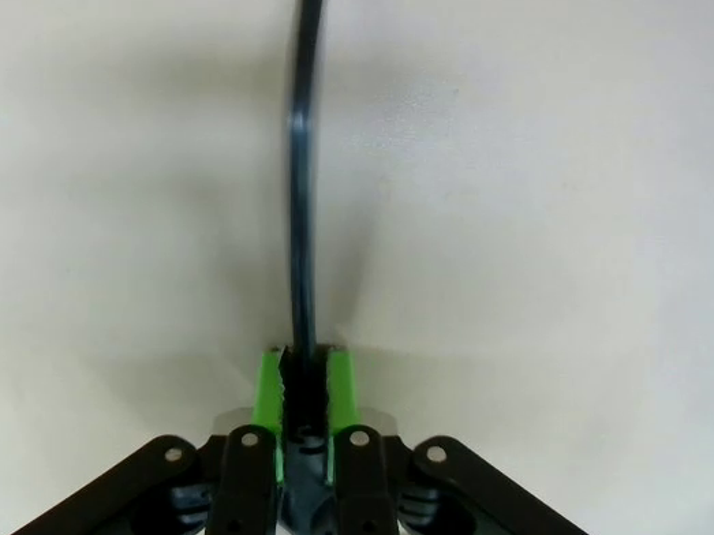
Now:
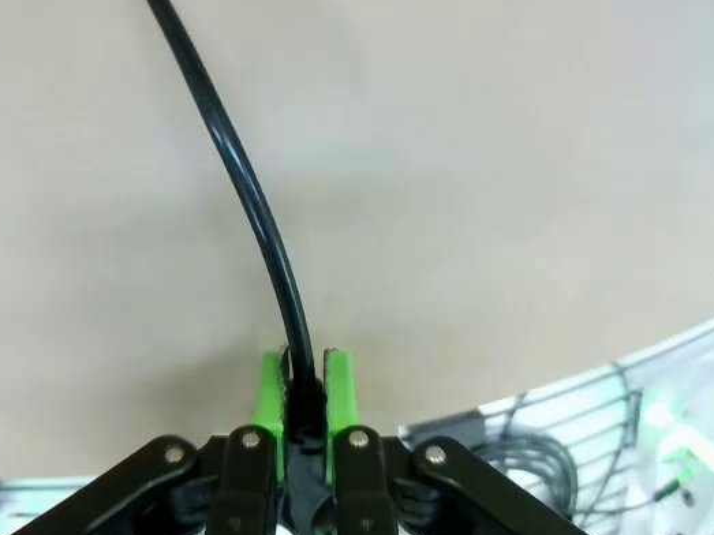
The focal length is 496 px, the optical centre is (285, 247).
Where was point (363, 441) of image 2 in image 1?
on the gripper
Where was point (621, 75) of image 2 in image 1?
out of view
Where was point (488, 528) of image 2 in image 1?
on the gripper
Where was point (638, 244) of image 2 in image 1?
out of view
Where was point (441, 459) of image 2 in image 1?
on the gripper
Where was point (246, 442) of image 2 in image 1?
on the gripper
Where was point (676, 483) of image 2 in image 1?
out of view
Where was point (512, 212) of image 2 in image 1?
out of view
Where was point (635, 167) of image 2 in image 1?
out of view
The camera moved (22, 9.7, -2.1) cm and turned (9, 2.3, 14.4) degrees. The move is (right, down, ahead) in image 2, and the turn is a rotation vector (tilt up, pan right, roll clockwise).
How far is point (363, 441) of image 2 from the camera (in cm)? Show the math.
In image 1: it moves with the camera, so can't triangulate
Depth ≈ 10.1 cm
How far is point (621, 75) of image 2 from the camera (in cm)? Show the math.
In image 1: out of view, so can't triangulate
Depth ≈ 18.0 cm
